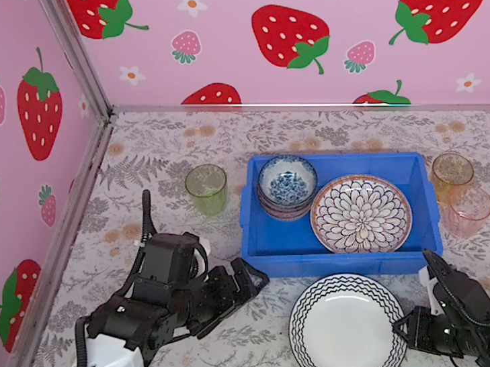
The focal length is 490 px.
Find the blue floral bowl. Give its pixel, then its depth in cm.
(287, 180), 100.8 cm
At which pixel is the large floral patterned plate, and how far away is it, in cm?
(353, 215), 102.7 cm
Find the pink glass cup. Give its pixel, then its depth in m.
(469, 210), 1.044 m
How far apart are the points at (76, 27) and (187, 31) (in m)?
0.242
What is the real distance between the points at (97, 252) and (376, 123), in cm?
69.0
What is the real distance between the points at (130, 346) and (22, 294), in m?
0.536
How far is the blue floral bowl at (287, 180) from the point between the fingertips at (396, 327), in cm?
35.0
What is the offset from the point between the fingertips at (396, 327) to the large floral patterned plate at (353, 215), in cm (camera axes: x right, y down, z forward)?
-6.2, -18.0, 15.6
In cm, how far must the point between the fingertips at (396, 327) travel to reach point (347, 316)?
8.9
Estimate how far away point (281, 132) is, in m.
1.197
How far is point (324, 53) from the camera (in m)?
1.161
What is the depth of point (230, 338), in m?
0.877
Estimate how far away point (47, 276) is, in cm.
100.4
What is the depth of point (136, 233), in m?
1.023
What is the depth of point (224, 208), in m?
1.044
